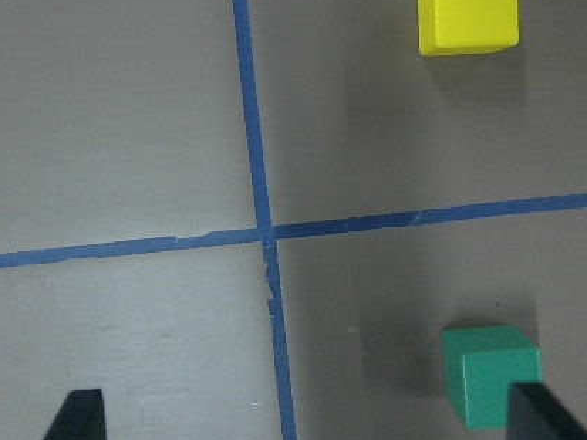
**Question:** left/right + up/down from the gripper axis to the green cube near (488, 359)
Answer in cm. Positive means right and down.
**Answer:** [13.3, 9.1]

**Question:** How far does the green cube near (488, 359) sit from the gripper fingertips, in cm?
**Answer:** 28.9

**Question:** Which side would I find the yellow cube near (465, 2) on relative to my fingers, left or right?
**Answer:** right

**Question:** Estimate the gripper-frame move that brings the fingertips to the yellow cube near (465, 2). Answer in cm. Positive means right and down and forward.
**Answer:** [11.4, -12.7, 25.0]

